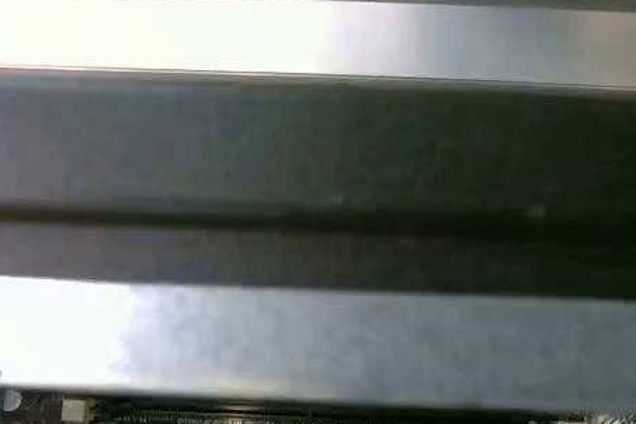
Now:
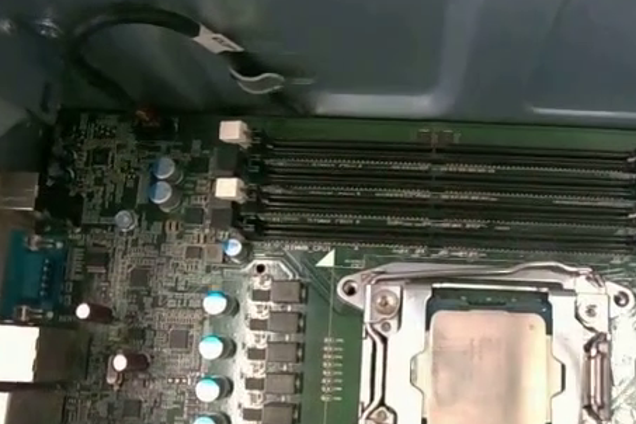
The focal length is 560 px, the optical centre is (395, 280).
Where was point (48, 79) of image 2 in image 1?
out of view
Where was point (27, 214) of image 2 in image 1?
out of view
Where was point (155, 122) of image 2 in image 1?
hidden
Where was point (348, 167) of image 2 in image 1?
hidden
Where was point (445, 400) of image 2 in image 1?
out of view
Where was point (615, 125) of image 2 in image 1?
hidden
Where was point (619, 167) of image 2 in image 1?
hidden
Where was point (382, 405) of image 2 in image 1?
out of view
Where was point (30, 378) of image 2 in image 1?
out of view
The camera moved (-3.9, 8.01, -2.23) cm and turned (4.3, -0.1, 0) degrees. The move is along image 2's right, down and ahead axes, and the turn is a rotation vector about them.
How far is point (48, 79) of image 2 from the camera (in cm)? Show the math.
In image 1: out of view, so can't triangulate
Estimated depth ≈ 16.3 cm
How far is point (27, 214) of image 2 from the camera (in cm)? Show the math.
In image 1: out of view, so can't triangulate
Estimated depth ≈ 18.5 cm
